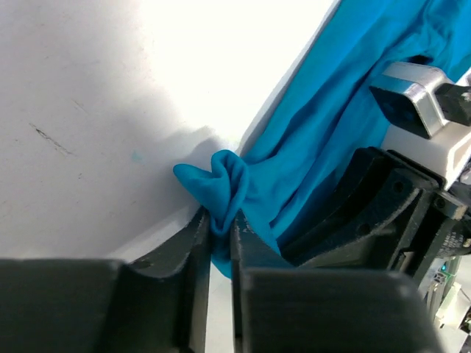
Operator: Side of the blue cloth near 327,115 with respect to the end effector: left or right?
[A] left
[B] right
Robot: B
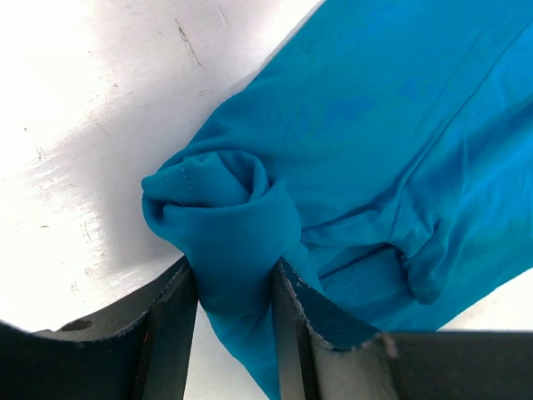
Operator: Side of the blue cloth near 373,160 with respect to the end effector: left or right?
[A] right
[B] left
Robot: A
